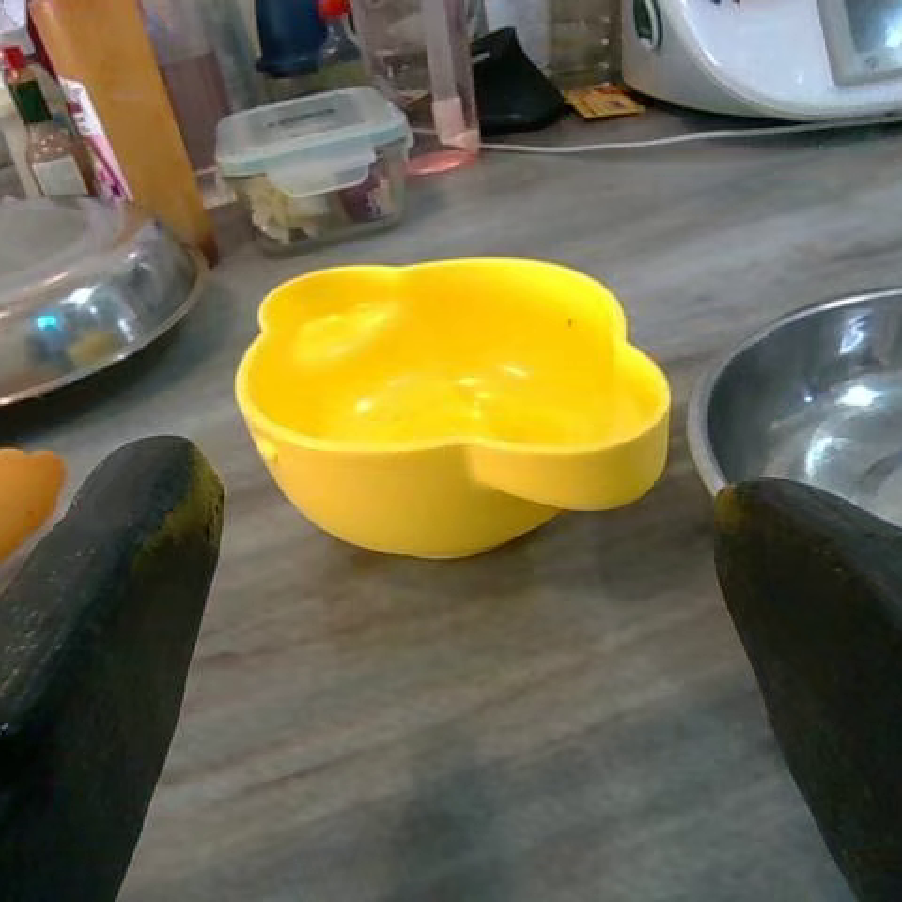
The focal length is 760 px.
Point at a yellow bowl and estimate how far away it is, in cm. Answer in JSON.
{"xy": [451, 404], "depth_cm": 25.3}
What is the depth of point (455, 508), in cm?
17.9
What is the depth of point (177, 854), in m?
0.158
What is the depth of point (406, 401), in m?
0.254
